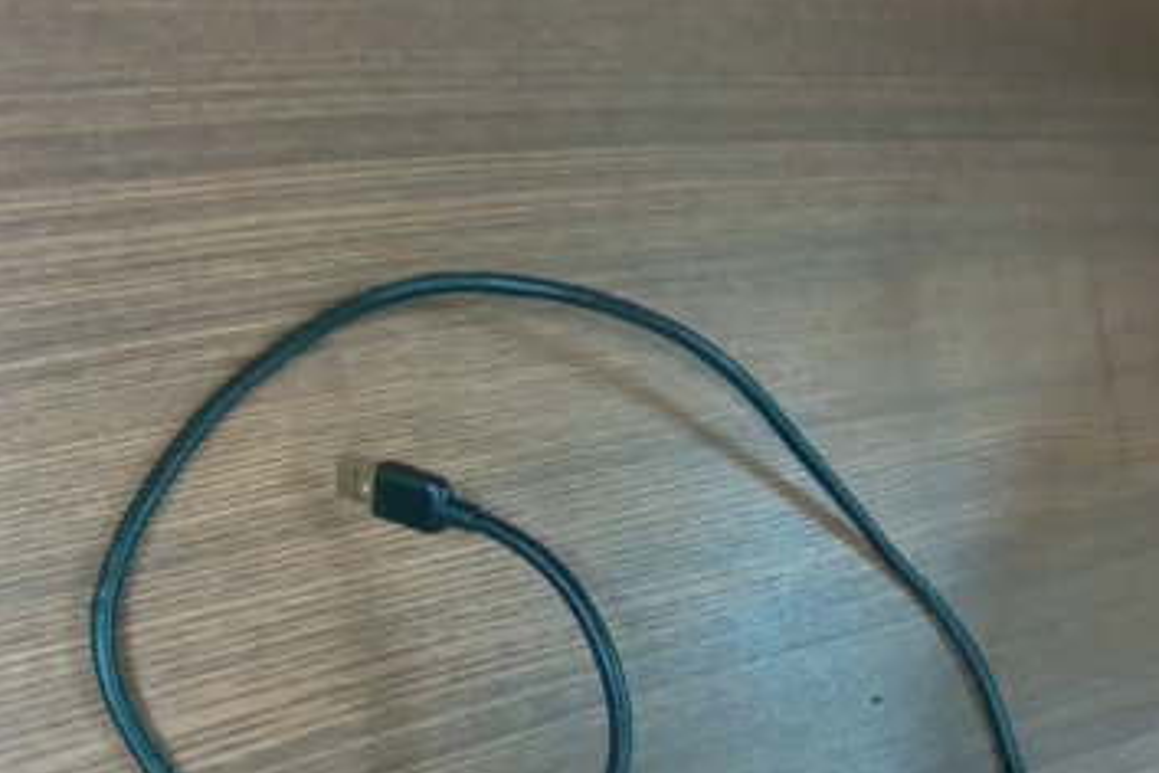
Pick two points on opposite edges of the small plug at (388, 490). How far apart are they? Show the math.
Actual span ≈ 3.3 cm
Edges: (338, 473), (450, 511)
Span in pixels = sqrt((450 - 338)^2 + (511 - 473)^2) = 118 px
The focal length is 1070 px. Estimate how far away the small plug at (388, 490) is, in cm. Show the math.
Distance from the camera = focal length * actual span / span in pixels = 1070 * 3.3 / 118 = 29.9 cm
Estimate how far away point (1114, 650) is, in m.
0.41
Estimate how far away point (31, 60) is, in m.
0.27
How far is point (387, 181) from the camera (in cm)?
30.5
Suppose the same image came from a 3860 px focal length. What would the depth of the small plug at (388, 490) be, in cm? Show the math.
Distance from the camera = focal length * actual span / span in pixels = 3860 * 3.3 / 118 = 107.9 cm
